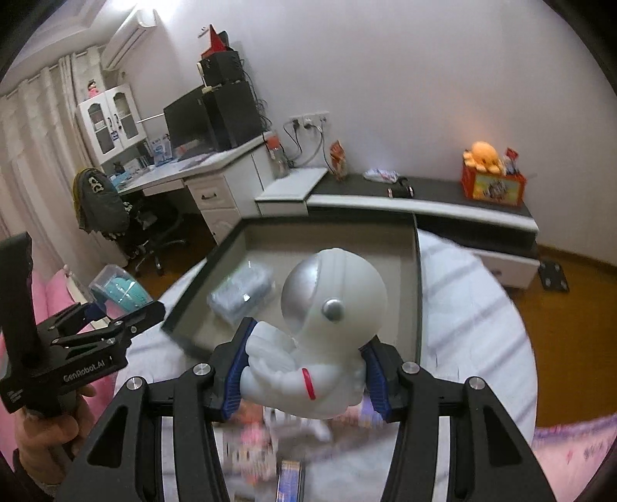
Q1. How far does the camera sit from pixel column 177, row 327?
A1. 10.4 in from the camera.

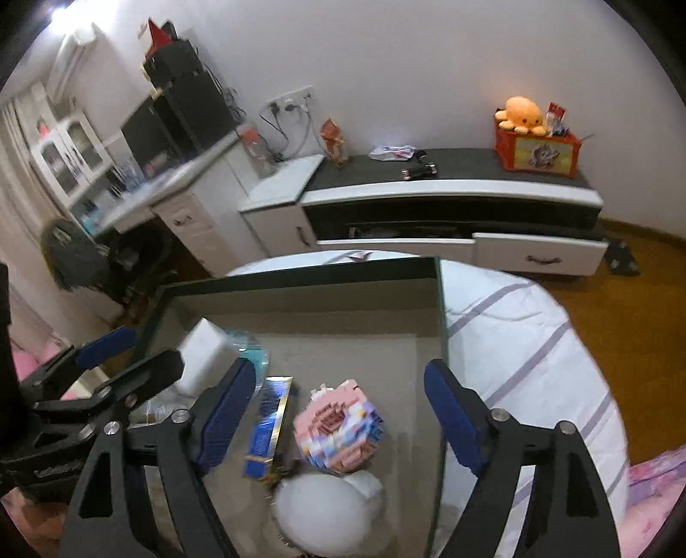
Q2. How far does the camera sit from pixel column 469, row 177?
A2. 30.4 in from the camera.

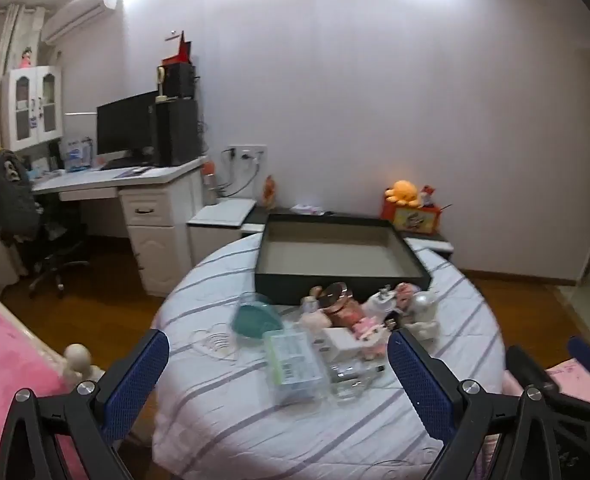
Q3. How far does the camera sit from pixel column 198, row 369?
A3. 10.6 in from the camera.

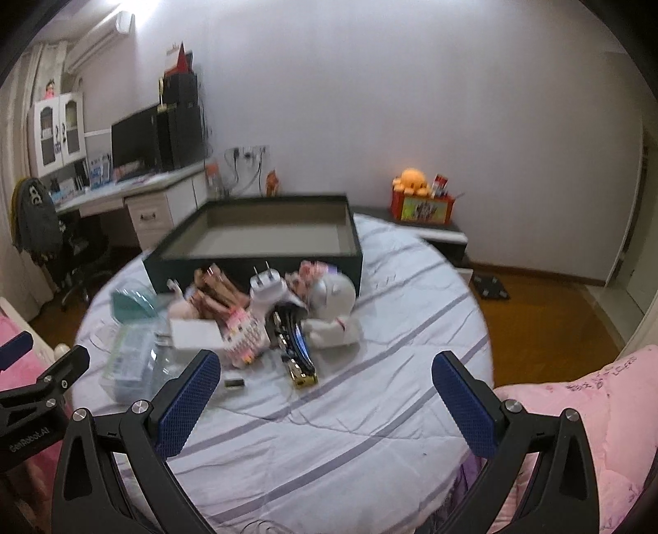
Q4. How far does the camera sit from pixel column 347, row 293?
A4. 8.8 in from the camera.

